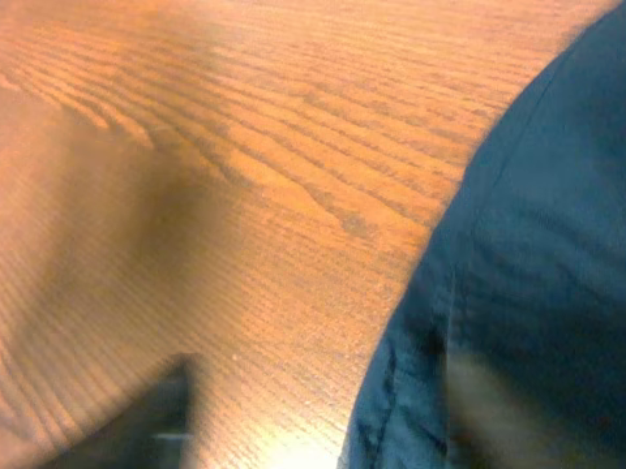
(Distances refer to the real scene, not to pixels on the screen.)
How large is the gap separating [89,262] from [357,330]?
18.6 centimetres

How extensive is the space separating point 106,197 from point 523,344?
0.890 feet

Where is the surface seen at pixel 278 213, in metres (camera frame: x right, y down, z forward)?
(-0.019, -0.012, 0.236)

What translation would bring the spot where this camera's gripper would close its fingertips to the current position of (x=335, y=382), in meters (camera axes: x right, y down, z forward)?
(0.009, 0.031, 0.092)

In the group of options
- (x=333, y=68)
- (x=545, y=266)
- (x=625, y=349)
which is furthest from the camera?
(x=333, y=68)

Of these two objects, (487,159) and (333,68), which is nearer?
(487,159)

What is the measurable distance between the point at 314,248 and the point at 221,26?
219 mm

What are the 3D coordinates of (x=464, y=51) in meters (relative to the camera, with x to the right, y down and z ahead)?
(0.086, -0.104, 0.236)

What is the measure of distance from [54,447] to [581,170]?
292 mm

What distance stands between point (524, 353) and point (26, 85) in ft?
1.57

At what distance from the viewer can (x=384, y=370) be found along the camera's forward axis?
0.18 meters

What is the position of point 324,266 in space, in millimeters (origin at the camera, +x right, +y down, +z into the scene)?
(6, 16, 212)

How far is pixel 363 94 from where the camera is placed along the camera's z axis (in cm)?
25.0

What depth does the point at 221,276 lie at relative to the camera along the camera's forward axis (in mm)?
232

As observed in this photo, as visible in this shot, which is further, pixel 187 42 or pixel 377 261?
pixel 187 42

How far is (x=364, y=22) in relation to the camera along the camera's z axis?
0.28 meters

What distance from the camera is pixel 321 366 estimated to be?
0.630 feet

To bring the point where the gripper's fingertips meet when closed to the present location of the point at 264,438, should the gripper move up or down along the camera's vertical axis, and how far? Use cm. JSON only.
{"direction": "down", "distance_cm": 5.6}

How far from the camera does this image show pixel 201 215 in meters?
0.26

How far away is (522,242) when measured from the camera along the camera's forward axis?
0.17 m

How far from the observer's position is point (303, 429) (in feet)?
0.60

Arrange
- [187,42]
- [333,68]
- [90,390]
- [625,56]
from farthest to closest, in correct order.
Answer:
[187,42] → [333,68] → [90,390] → [625,56]

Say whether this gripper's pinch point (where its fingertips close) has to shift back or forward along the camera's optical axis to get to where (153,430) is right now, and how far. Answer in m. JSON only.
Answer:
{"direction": "back", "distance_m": 0.026}

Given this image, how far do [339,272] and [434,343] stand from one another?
0.188 feet

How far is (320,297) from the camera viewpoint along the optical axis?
20.6cm

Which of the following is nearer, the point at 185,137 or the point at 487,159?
the point at 487,159

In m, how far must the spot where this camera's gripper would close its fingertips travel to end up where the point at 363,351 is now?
0.10
